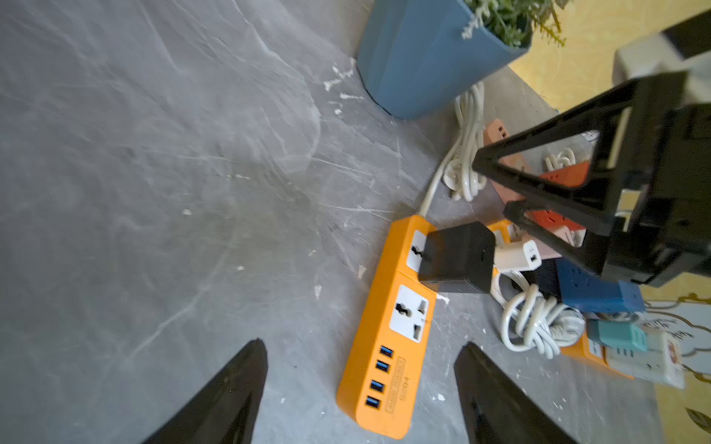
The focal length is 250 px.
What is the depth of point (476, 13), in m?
0.168
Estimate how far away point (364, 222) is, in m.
0.235
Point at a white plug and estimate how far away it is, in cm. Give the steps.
Location: (517, 256)
Edge pixels: (515, 242), (519, 270)
Apparent size = sqrt((519 - 515)^2 + (270 - 242)^2) = 28 px
Real size: about 2.7 cm
Depth = focal length * real size / apparent size = 250 * 2.7 / 28 = 24.1 cm
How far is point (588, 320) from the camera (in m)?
0.340
